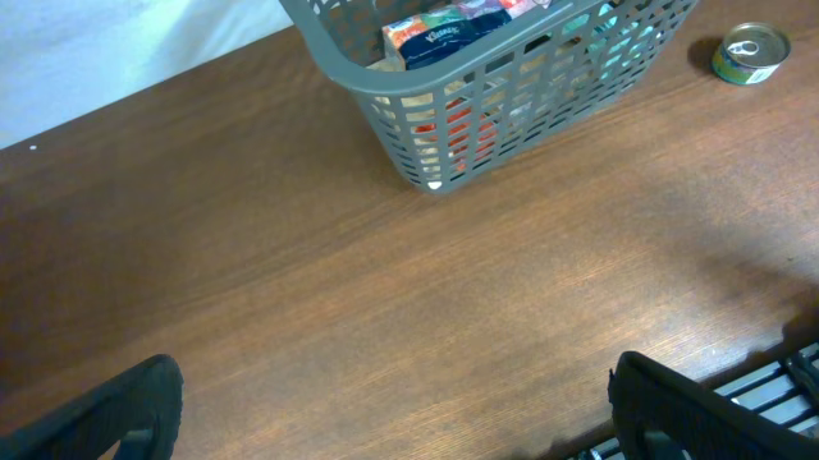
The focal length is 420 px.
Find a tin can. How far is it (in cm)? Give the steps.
Location: (755, 49)
Opposite edges: (732, 82), (770, 26)
Size in the image = √((770 - 732)² + (82 - 26)²) = 68 px
Real size ≈ 8.3 cm
Depth = focal length × real size / size in the image = 420 × 8.3 / 68 = 51.3 cm
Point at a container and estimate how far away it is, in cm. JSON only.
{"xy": [547, 69], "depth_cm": 37.1}
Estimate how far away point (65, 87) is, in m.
0.647
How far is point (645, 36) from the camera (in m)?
0.415
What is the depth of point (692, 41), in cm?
59.0
